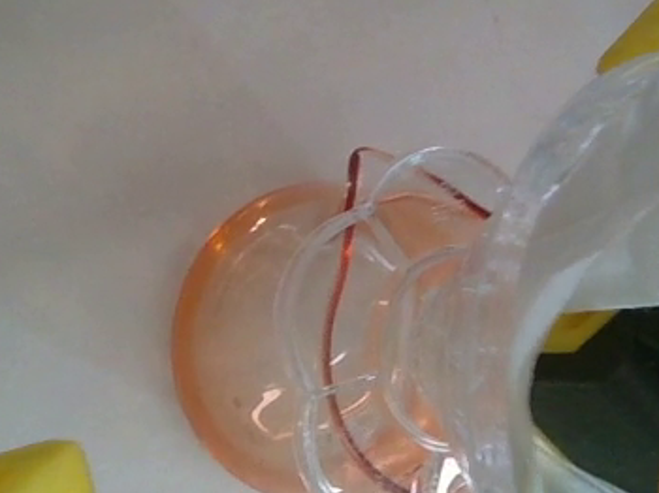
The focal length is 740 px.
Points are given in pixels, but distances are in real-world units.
- distance from point (142, 207) to point (64, 234): 0.025m
- point (81, 74) depth (from camera): 0.235m
- deeper object, point (145, 32) vs point (462, 38): Point (462, 38)
- far object point (64, 234) vs point (546, 217): Point (64, 234)
- distance from camera to point (115, 360): 0.234m
- depth at point (142, 207): 0.240m
